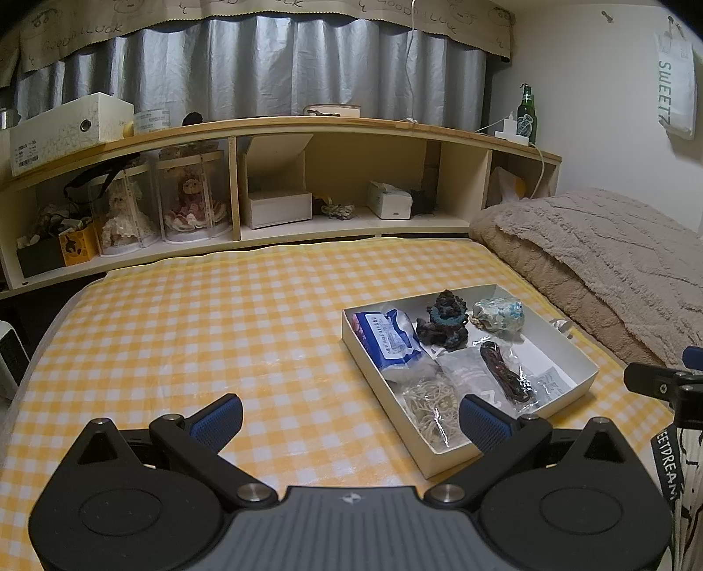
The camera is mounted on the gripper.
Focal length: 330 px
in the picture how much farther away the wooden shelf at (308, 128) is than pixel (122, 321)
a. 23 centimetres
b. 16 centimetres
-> b.
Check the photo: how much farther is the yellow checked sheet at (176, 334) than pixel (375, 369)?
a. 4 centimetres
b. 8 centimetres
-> b.
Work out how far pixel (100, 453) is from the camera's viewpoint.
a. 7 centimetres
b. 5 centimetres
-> a.
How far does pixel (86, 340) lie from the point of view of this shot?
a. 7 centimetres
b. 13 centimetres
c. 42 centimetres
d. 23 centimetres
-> c.
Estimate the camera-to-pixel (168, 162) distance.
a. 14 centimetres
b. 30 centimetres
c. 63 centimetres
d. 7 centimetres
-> c.
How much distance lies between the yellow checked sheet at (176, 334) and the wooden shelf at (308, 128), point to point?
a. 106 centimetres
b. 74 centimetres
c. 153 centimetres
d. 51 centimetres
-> d.
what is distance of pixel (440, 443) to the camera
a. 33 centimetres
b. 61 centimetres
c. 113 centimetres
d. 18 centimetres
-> a.
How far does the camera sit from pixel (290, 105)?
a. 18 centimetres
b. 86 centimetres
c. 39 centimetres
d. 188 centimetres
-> b.
